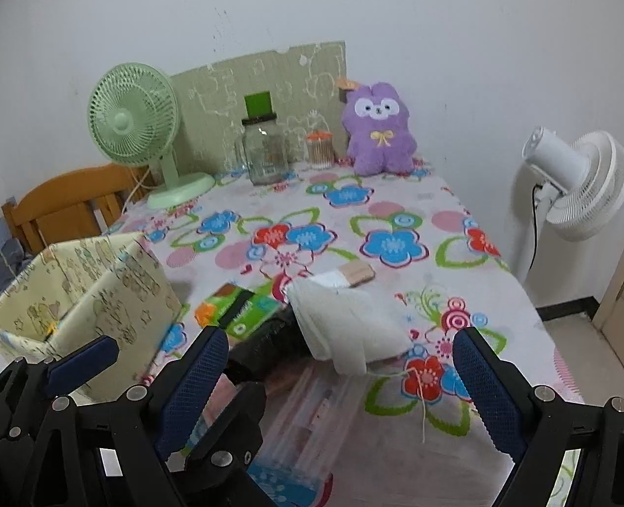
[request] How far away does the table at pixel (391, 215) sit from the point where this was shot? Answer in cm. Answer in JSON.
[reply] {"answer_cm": 41.5}
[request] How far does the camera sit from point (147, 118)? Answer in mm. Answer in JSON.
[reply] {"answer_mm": 463}
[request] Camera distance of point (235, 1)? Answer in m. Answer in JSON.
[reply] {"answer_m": 0.499}
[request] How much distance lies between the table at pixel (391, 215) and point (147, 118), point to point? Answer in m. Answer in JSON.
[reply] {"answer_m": 0.468}
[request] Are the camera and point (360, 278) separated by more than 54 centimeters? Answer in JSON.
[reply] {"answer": false}
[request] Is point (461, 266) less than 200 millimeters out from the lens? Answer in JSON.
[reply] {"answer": false}
